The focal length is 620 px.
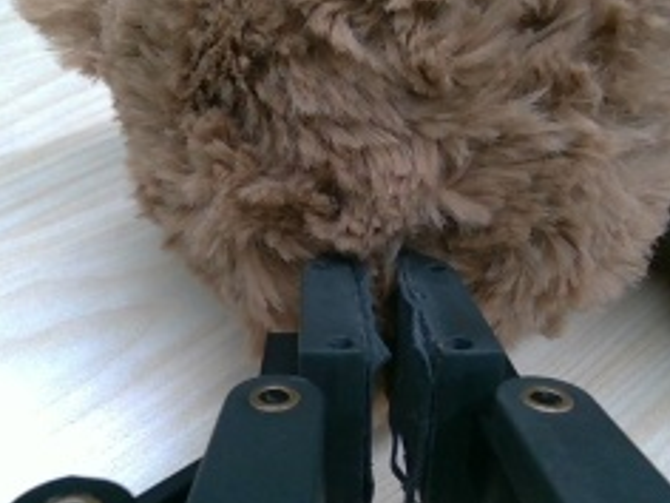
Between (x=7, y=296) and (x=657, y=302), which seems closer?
(x=7, y=296)

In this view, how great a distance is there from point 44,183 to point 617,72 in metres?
0.179

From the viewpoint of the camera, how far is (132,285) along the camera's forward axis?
0.596 ft

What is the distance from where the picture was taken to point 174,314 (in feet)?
0.580

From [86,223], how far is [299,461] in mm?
158

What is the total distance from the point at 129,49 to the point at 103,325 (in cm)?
9.1

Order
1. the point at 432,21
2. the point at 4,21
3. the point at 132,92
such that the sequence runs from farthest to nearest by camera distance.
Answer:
the point at 4,21 > the point at 132,92 > the point at 432,21

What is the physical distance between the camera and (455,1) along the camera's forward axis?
0.088 m

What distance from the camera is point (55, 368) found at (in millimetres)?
162

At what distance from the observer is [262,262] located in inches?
4.37

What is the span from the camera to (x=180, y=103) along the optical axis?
103 mm

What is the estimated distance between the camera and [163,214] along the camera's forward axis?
0.128 metres

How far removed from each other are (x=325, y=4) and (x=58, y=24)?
85 millimetres

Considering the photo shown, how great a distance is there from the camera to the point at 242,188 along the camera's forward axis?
99 mm

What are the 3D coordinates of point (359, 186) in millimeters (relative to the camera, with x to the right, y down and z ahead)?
(4, -10, 97)

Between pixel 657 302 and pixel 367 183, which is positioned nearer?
pixel 367 183

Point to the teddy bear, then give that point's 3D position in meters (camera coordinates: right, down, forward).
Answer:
(401,89), at (0.010, -0.024, 0.093)

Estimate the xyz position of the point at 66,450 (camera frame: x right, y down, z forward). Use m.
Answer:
(-0.066, 0.049, 0.147)
